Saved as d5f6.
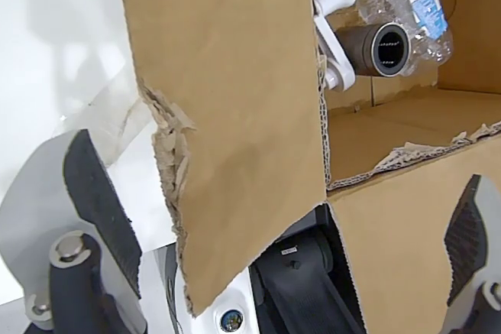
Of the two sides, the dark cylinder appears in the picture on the right.
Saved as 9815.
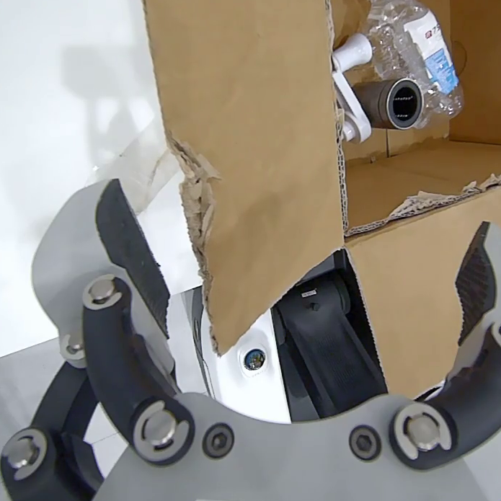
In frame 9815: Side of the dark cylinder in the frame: right.
